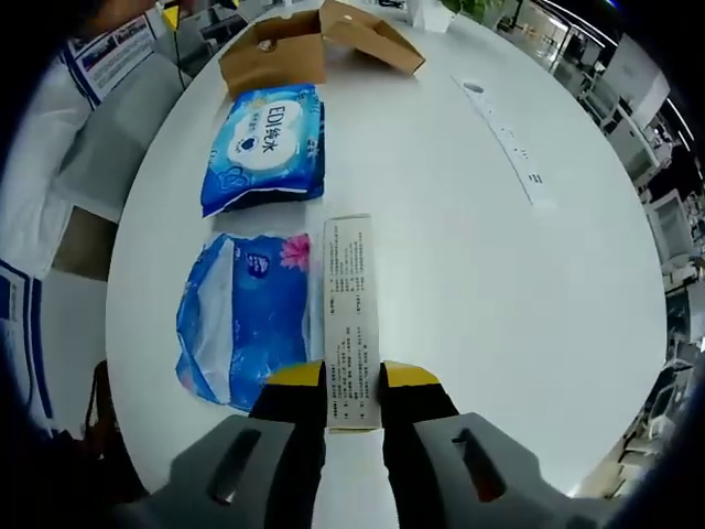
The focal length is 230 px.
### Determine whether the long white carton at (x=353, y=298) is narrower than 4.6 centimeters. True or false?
true

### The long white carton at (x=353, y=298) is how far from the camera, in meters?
0.116

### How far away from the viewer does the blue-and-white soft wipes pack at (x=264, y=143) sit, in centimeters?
18.9

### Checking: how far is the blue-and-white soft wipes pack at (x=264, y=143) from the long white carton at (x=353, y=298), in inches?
6.7

